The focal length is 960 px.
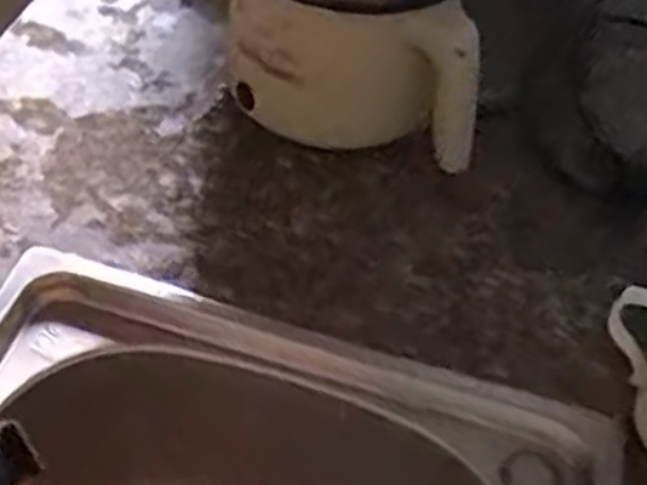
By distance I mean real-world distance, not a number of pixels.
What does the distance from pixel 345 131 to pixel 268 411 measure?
203 mm

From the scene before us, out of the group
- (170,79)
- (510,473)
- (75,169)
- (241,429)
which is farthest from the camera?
(170,79)

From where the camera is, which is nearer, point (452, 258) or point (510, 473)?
point (510, 473)

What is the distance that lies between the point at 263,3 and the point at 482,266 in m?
0.231

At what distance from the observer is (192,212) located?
2.170 feet

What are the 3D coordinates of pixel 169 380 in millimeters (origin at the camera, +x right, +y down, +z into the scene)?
(-99, 88, 611)

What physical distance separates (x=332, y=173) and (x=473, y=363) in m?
0.181

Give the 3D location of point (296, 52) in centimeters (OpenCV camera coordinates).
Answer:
(-1.9, -12.7, 64.6)

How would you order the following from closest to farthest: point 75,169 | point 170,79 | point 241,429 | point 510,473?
1. point 510,473
2. point 241,429
3. point 75,169
4. point 170,79

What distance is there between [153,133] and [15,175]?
10.9 cm

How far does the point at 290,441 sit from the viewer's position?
61.1 cm

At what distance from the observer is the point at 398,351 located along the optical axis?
592 mm

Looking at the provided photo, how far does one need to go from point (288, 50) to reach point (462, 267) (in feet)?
0.615

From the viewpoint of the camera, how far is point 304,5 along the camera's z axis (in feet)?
2.053

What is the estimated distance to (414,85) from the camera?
66.6cm

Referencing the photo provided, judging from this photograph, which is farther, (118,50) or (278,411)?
(118,50)

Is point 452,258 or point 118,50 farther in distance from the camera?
point 118,50

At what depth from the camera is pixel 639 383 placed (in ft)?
1.894

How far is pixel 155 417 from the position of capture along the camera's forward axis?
2.075 ft

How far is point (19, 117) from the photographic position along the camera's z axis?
71.3cm

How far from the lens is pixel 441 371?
1.928ft

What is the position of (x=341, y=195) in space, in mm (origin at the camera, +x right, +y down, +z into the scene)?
(12, -33, 697)

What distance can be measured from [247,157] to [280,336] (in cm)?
16.8
